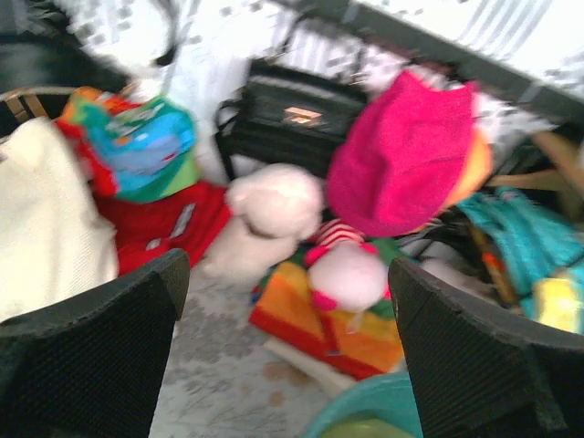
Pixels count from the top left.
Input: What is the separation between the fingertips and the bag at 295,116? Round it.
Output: 0.34 meters
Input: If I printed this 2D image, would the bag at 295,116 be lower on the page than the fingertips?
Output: no
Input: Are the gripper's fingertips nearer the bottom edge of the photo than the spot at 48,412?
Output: no
